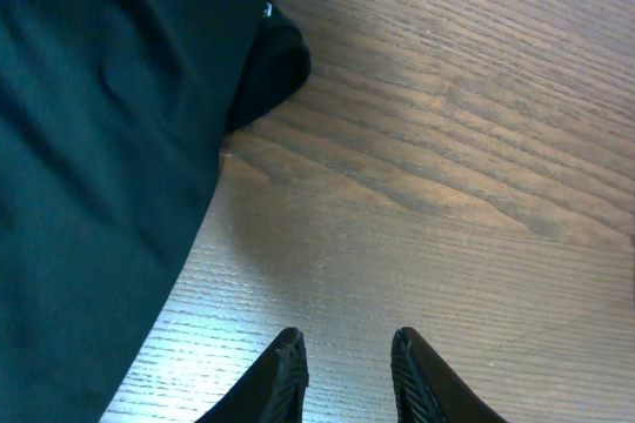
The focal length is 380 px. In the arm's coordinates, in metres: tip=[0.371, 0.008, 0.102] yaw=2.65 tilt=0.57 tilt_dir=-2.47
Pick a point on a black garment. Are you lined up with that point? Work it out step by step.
Black garment: at (107, 76)
Where the gripper would land: (295, 287)
Error right in the picture: about -0.085 m
Error up in the picture: about 0.094 m
Picture right, in the arm's axes = (cos(yaw), sin(yaw)) = (cos(2.65), sin(2.65)) = (-0.882, 0.472)
Picture up, in the arm's axes = (-sin(yaw), cos(yaw)) = (-0.472, -0.882)
Move = error right * picture right + error up * picture up = -0.085 * (-0.882, 0.472) + 0.094 * (-0.472, -0.882) = (0.031, -0.123) m
New position = tip + move = (0.371, 0.008) + (0.031, -0.123) = (0.402, -0.115) m
Distance to move = sqrt(0.031^2 + (-0.123)^2) = 0.127 m
Lined up (within 0.02 m)? 0.127 >= 0.02, so no
